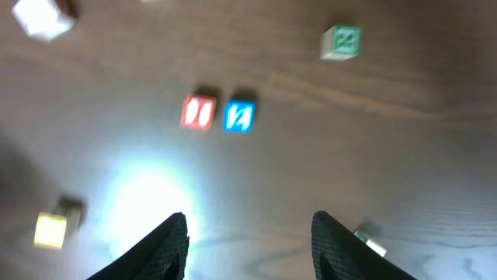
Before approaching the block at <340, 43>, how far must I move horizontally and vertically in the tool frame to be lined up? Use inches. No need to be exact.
right: 4, up: 2
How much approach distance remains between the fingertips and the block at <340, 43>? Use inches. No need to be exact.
9
